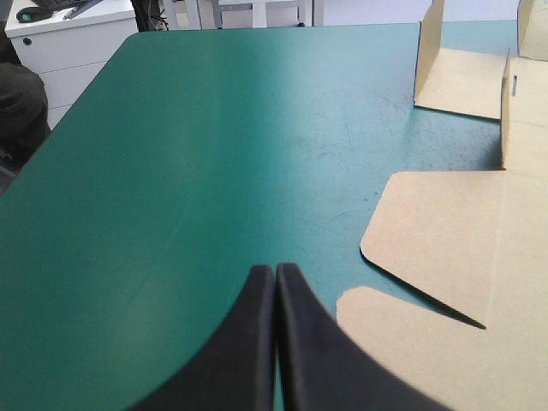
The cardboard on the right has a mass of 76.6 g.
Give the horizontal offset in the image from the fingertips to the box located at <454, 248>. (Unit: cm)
15.1 cm to the right
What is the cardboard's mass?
76.6 g
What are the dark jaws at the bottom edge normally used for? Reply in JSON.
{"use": "gripping and picking up objects"}
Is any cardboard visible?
Yes, there is brown cardboard on the right side.
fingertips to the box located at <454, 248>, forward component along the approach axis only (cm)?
20.7 cm
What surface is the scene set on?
It is a flat, dark green tabletop.
